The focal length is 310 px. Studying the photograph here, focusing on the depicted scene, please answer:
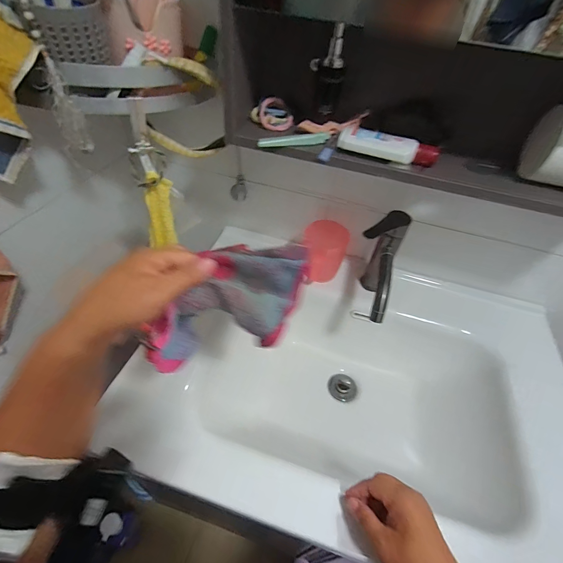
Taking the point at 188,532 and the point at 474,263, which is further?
the point at 188,532

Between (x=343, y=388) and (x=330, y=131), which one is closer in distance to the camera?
(x=330, y=131)

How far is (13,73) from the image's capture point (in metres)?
0.34

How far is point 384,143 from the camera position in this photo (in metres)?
0.43

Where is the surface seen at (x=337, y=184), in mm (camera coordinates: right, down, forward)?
(110, -189, 613)

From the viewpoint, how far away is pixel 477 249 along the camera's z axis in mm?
655

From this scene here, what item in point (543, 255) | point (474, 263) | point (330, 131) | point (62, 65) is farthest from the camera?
point (474, 263)

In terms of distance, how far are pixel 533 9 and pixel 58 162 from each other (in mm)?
1961

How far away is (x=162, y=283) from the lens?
0.27 metres

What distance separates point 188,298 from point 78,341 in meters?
0.09

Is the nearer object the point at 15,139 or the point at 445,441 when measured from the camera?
the point at 15,139

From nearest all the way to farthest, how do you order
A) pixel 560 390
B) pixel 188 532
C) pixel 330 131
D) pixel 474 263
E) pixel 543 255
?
pixel 330 131, pixel 560 390, pixel 543 255, pixel 474 263, pixel 188 532

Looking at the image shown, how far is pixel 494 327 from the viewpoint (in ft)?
2.04

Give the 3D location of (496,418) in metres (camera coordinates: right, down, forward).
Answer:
(0.376, 0.239, 0.549)

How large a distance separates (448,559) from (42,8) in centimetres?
72.0

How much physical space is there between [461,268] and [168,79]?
2.136 ft

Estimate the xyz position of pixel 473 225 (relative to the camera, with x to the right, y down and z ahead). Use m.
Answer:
(0.389, -0.113, 0.637)

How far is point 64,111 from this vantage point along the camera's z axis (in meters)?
0.40

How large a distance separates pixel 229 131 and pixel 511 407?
643 millimetres

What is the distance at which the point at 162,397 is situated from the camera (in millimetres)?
472

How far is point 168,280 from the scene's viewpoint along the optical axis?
0.896ft

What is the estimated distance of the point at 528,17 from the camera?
1392mm

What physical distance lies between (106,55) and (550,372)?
852 millimetres
